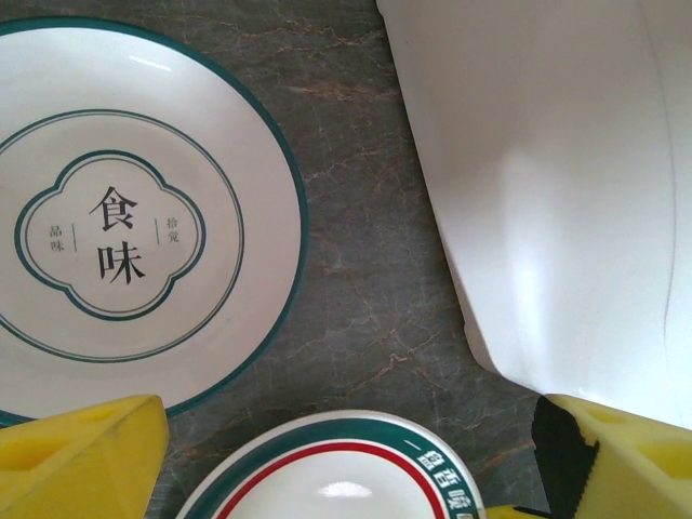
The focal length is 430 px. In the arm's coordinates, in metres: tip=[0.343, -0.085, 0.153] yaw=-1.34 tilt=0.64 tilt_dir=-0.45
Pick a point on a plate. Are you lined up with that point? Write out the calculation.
Plate: at (155, 218)
Spot straight below the gripper: (241, 340)
Error right in the picture ≈ -0.038 m
Error up in the picture ≈ 0.059 m
Picture right, in the arm's axes = (cos(yaw), sin(yaw)) = (cos(-1.34), sin(-1.34)) = (0.229, -0.973)
Picture up, in the arm's axes = (-sin(yaw), cos(yaw)) = (0.973, 0.229)
Move = error right · picture right + error up · picture up = -0.038 · (0.229, -0.973) + 0.059 · (0.973, 0.229) = (0.049, 0.050) m
New position = tip + move = (0.343, -0.085) + (0.049, 0.050) = (0.392, -0.035) m
Length of the move = √(0.049² + 0.050²) = 0.070 m
Lined up (within 0.02 m)? 0.070 ≥ 0.02, so no
